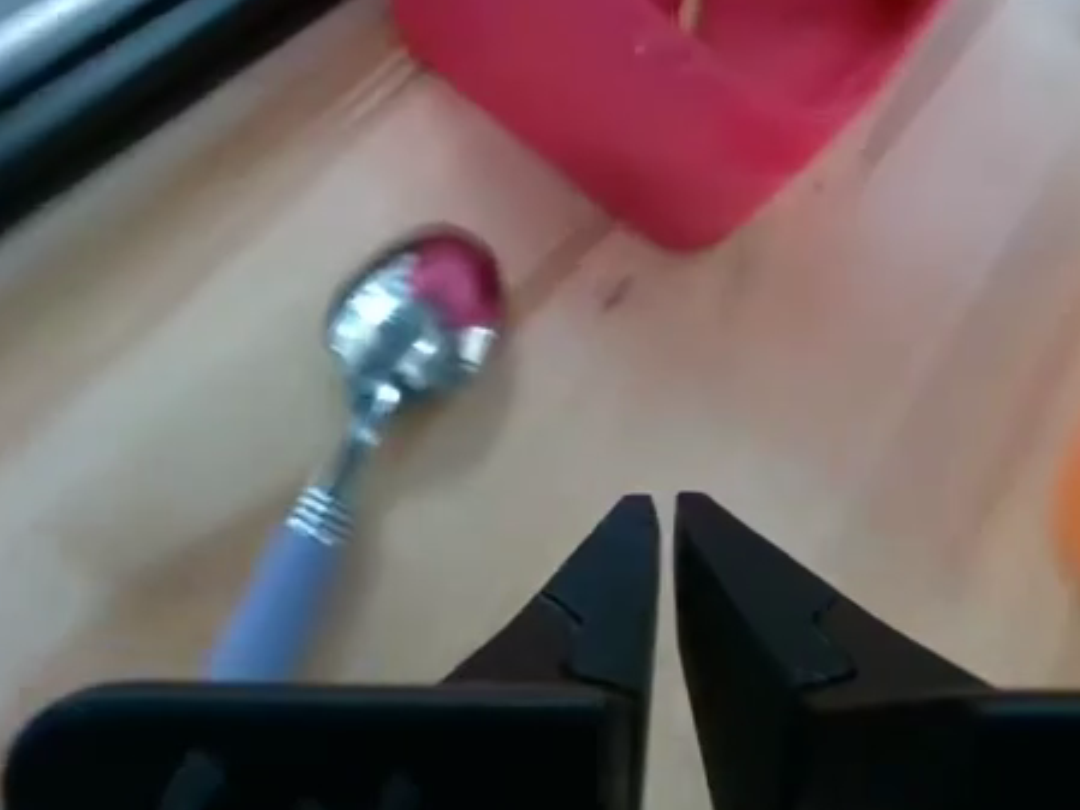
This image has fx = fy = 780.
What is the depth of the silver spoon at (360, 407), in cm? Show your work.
Real size ≈ 10.6 cm
Edges: (209, 657), (467, 234)
Apparent size = √((467 - 209)² + (657 - 234)²) = 495 px
Depth = focal length × real size / apparent size = 780 × 10.6 / 495 = 16.7 cm
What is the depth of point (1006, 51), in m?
0.260
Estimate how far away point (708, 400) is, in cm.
19.1
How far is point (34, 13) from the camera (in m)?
0.175
